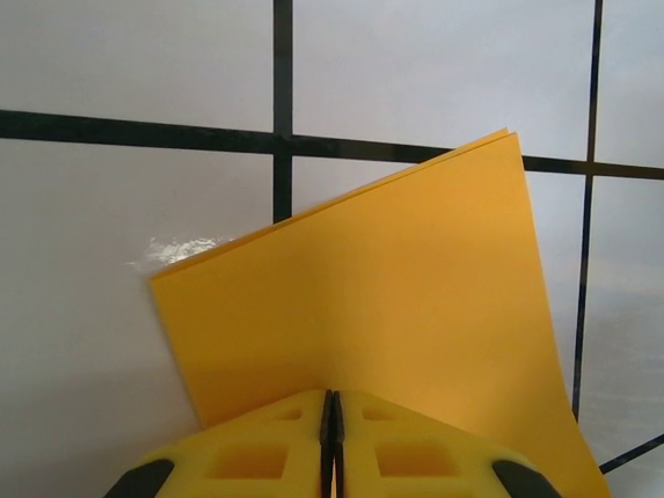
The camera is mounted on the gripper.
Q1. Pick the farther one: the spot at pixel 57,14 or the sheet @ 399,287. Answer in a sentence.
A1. Depth comparison of the spot at pixel 57,14 and the sheet @ 399,287: the farther is the sheet @ 399,287.

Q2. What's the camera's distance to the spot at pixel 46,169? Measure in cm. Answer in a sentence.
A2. The z-distance from the camera to the spot at pixel 46,169 is 6.7 centimeters.

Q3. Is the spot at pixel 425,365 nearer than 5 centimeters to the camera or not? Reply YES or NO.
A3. NO.

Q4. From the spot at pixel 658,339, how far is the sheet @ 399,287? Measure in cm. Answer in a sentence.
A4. The estimated distance from the sheet @ 399,287 to the spot at pixel 658,339 is 12.6 centimeters.

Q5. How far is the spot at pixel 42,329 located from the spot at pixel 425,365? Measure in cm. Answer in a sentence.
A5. A string stretched from the spot at pixel 42,329 to the spot at pixel 425,365 would measure 7.9 centimeters.

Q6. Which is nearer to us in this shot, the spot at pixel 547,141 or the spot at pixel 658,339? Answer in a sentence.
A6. Of the two, the spot at pixel 547,141 and the spot at pixel 658,339, the one nearest the camera is the spot at pixel 547,141.

